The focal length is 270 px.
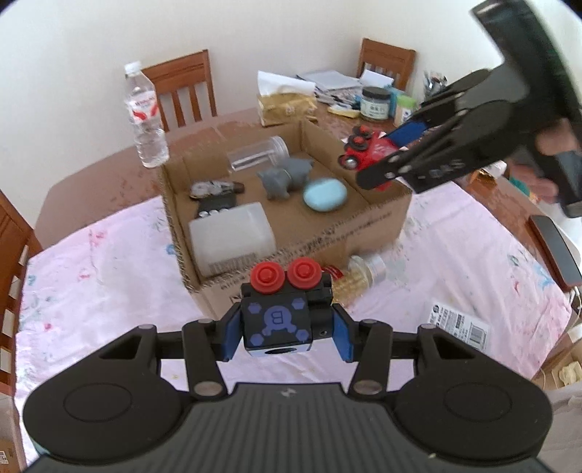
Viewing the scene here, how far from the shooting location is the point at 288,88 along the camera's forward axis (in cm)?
52.7

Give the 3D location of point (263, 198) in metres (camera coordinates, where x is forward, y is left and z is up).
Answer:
(0.374, 0.035, 0.064)

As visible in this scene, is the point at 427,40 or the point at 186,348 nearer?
the point at 186,348

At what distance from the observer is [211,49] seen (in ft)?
3.218

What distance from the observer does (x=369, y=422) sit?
0.047 meters

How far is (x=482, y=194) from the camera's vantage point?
39.9 cm

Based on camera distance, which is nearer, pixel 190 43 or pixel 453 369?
pixel 453 369

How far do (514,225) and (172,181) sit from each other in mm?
569

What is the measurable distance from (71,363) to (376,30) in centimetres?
177.7

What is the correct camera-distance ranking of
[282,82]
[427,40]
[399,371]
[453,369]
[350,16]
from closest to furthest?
[453,369]
[399,371]
[282,82]
[427,40]
[350,16]

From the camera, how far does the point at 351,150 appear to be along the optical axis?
209mm

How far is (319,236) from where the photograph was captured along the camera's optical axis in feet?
0.771

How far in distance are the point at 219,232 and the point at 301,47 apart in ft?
4.516

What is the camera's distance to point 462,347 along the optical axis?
0.241 ft

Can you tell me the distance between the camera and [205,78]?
40.11 inches

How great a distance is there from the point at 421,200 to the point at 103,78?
128.7 centimetres

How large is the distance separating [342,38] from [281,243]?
1.515 m

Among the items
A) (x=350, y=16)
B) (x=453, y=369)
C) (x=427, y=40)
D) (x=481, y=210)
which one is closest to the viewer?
(x=453, y=369)

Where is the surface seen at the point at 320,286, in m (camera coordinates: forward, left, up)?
(0.143, -0.017, -0.022)

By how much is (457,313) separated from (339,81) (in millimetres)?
1277

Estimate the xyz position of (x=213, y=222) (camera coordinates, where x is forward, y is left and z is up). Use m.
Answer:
(0.279, 0.079, 0.023)

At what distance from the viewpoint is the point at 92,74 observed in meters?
0.764

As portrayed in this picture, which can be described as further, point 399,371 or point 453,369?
point 399,371
